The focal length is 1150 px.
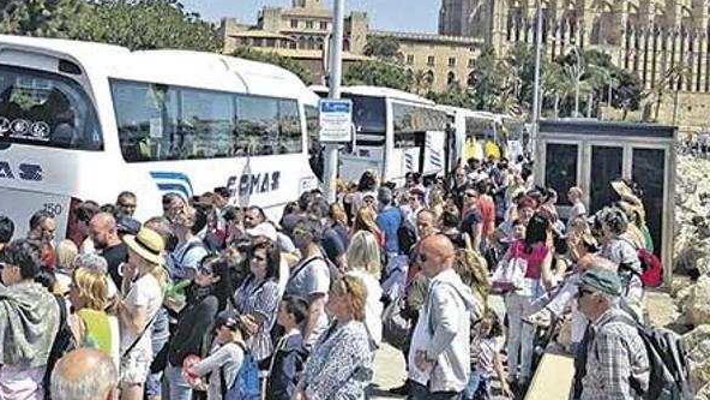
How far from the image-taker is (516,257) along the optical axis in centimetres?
1053

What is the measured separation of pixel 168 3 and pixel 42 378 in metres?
67.1

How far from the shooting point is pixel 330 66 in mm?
18212

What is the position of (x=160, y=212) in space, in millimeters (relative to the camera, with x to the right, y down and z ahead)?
(-2282, 140, 13426)

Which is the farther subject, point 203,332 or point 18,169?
point 18,169

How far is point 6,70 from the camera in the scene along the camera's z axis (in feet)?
38.9

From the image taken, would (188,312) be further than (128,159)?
No

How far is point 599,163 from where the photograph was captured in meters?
17.0

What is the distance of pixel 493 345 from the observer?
28.7ft

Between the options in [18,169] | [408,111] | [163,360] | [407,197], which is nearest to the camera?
[163,360]

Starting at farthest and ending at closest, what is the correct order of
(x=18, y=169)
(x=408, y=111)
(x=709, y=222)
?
(x=408, y=111), (x=709, y=222), (x=18, y=169)

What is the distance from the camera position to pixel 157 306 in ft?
23.1

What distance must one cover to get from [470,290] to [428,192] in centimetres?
928

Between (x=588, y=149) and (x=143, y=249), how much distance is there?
11144mm

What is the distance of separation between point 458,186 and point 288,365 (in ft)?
42.9

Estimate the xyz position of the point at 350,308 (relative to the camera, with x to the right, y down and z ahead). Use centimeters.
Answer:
(-2, 58, 614)

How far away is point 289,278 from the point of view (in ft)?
27.7

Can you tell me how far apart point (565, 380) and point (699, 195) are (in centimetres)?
3407

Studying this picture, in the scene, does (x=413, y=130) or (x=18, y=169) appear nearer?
(x=18, y=169)

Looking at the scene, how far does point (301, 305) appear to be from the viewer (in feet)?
23.3

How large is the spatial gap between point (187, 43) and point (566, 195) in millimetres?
51301

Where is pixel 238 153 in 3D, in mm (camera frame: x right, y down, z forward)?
(-1769, -707, 17341)

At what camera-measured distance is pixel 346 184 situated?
2179 centimetres
